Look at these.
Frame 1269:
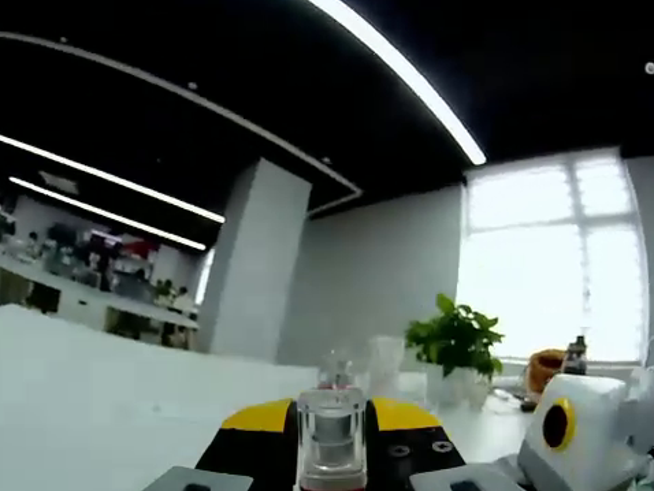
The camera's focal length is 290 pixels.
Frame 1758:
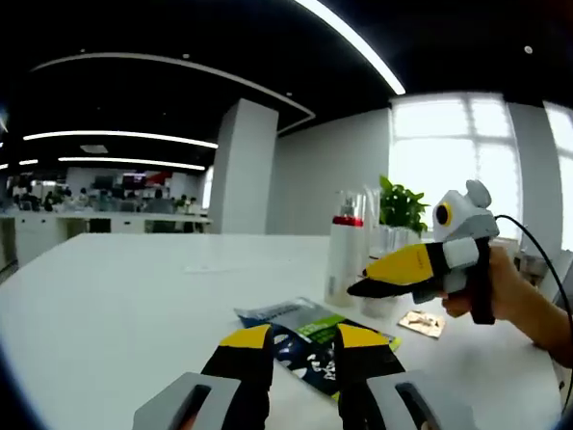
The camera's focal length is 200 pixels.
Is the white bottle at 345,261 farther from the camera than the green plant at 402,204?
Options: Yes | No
No
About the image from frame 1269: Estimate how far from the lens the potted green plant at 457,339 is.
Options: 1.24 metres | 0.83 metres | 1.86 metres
0.83 metres
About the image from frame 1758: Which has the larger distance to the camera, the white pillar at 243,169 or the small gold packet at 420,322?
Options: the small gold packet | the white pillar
the white pillar
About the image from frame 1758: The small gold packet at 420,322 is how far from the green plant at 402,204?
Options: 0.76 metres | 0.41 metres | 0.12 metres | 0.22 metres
0.76 metres
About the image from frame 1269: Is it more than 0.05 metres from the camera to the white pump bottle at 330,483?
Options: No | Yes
Yes
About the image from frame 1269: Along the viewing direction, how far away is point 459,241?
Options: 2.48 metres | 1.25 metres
2.48 metres
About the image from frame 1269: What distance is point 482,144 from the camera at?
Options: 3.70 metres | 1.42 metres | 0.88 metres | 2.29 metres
2.29 metres
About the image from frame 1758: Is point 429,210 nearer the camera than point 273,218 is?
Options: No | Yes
Yes
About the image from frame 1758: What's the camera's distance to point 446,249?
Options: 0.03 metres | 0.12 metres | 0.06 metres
0.12 metres
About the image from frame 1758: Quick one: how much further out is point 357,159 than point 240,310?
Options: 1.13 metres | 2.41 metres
2.41 metres
